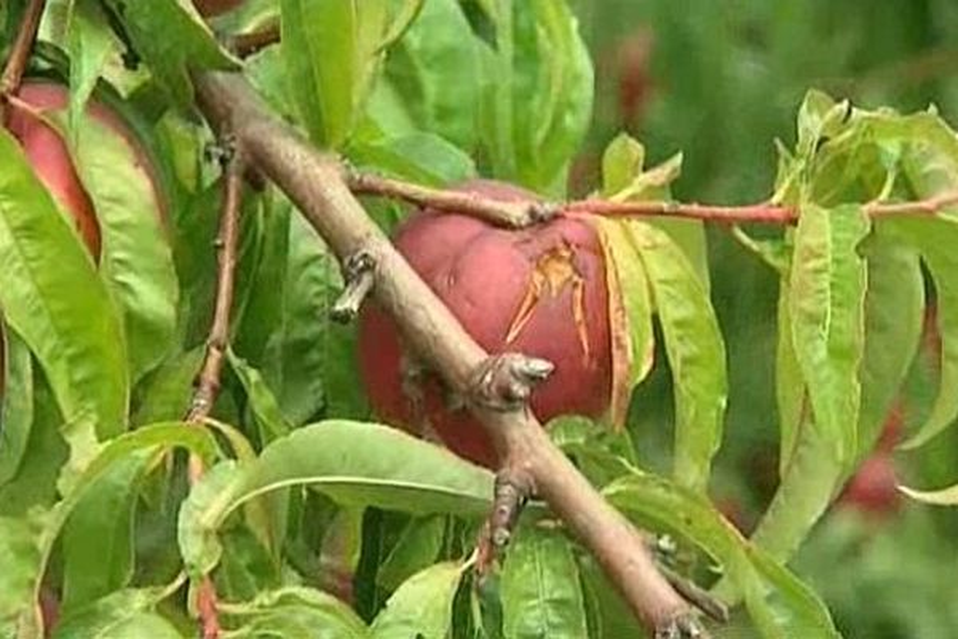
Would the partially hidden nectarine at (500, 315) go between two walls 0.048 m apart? no
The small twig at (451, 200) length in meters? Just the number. 0.050
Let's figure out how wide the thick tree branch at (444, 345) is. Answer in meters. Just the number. 0.011
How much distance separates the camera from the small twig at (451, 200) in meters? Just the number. 1.072
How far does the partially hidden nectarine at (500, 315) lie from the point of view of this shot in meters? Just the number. 1.070
